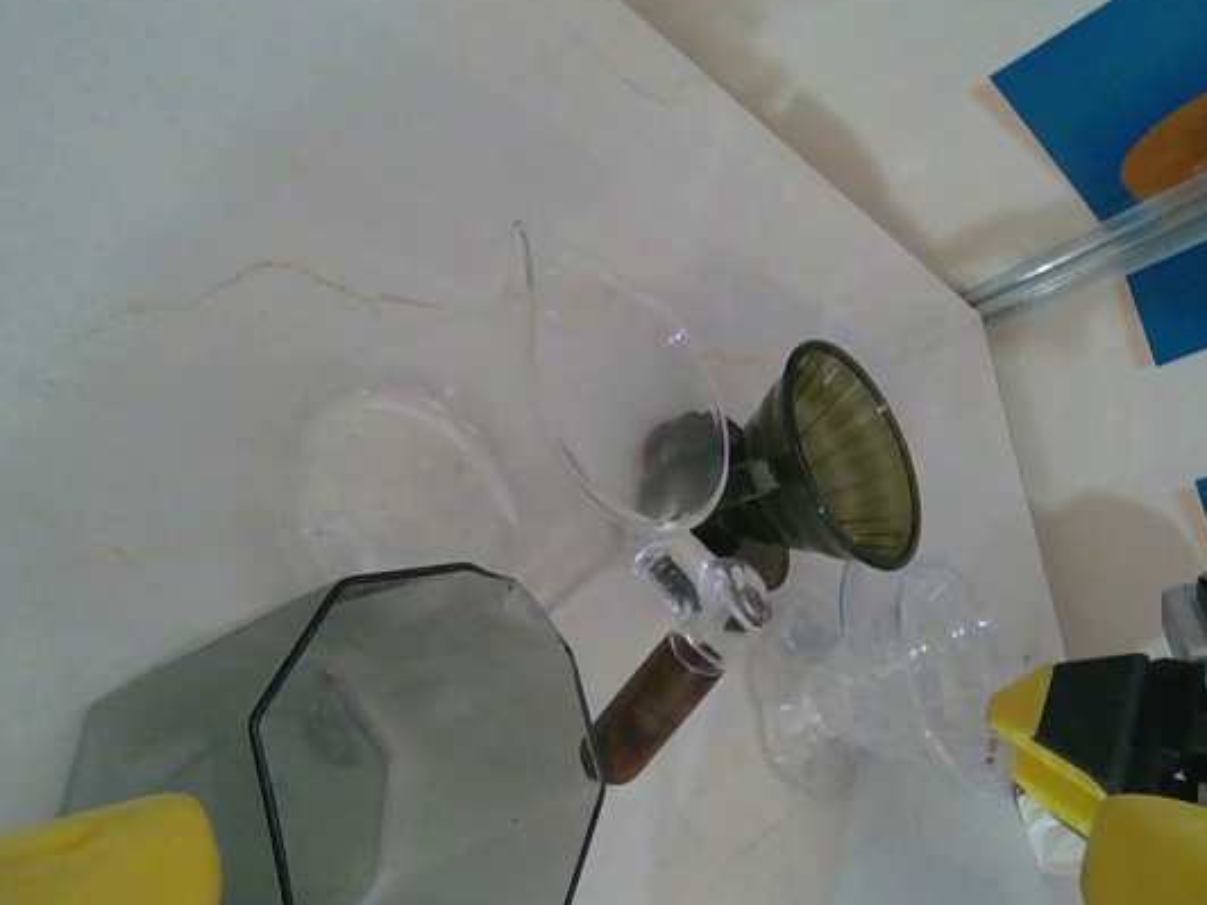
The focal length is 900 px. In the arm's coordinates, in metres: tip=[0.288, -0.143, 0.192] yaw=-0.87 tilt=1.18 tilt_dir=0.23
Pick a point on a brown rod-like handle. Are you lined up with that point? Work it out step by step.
Brown rod-like handle: pixel (672, 679)
Spot straight below the gripper: (268, 903)
Offset right in the image ≈ 0.116 m
Offset up in the image ≈ 0.069 m
Image right, in the arm's axes = (cos(yaw), sin(yaw)) = (cos(-0.87), sin(-0.87)) = (0.645, -0.764)
Image up, in the arm's axes = (-sin(yaw), cos(yaw)) = (0.764, 0.645)
Move = offset right × image right + offset up × image up = 0.116 × (0.645, -0.764) + 0.069 × (0.764, 0.645) = (0.128, -0.044) m
New position = tip + move = (0.288, -0.143) + (0.128, -0.044) = (0.416, -0.187) m
Distance to move = √(0.128² + (-0.044)²) = 0.135 m
Lined up (within 0.02 m)? 0.135 ≥ 0.02, so no
